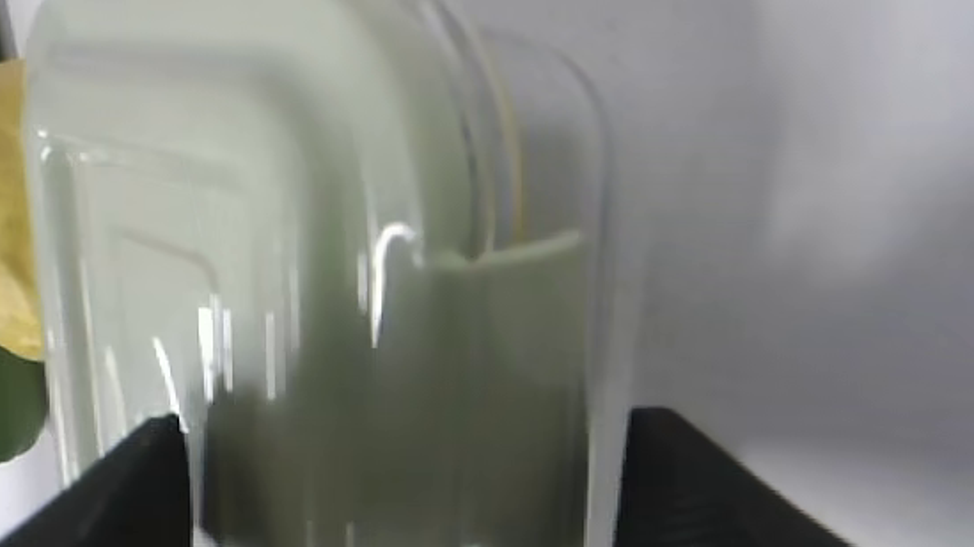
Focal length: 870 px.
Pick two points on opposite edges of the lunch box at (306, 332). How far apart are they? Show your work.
Real size ≈ 10.0 cm
Opposite edges: (47, 332), (634, 332)
Size in pixels = 634 − 47 = 587 px
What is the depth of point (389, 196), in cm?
9.1
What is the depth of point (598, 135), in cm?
13.9
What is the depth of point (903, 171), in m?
0.109
